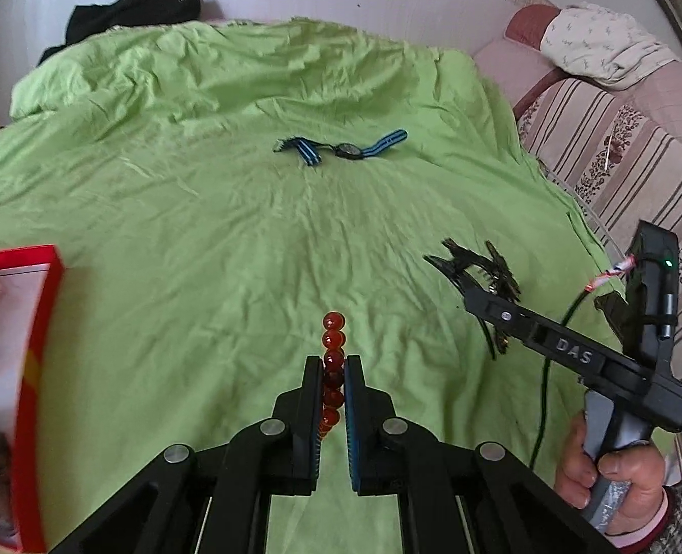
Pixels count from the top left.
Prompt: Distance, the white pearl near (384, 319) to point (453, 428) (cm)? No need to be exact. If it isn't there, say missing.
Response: missing

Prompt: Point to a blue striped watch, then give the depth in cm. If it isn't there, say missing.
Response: (344, 149), 47 cm

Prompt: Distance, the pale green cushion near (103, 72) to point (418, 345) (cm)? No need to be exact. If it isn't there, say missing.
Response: missing

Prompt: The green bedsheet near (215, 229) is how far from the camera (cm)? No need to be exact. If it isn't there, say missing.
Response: ~29 cm

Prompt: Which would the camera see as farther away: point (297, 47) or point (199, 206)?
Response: Point (297, 47)

